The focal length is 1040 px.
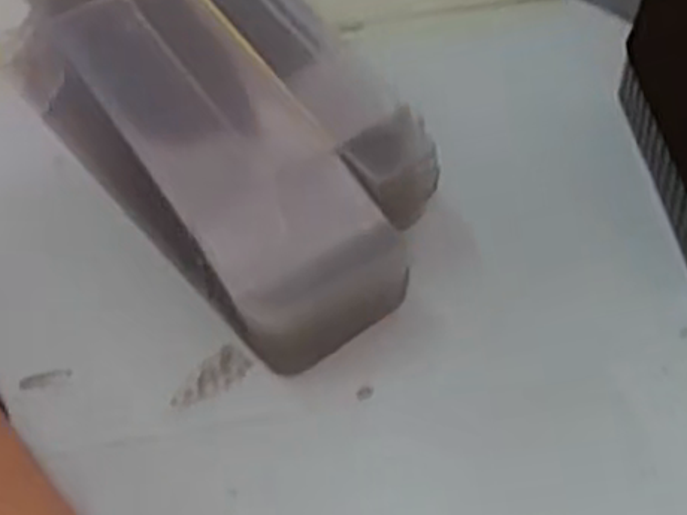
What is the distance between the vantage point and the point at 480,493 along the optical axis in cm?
32.6

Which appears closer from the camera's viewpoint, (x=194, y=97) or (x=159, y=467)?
(x=159, y=467)

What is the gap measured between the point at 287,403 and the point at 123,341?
0.194 feet

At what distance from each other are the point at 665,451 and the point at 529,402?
42 mm

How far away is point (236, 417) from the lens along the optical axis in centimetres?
34.0

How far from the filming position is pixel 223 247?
330 mm

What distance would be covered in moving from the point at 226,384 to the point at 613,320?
0.13m

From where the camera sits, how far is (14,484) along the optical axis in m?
0.25

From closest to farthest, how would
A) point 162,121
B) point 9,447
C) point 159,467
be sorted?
point 9,447 → point 159,467 → point 162,121

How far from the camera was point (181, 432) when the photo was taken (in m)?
0.34

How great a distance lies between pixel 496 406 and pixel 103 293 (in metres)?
0.14

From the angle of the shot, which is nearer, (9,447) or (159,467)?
(9,447)

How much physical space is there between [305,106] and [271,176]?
32mm

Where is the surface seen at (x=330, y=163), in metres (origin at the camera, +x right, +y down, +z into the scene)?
(-0.005, -0.032, 0.349)

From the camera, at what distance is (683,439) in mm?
344

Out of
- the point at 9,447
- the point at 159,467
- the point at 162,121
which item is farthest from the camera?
the point at 162,121

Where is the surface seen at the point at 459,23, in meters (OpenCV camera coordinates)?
(0.052, -0.107, 0.472)

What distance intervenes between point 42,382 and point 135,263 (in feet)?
0.18

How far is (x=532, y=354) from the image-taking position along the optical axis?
14.01 inches

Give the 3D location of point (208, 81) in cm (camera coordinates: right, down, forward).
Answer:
(-4.9, -6.4, 37.2)

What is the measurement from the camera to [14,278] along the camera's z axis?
365 millimetres

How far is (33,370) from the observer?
13.45 inches
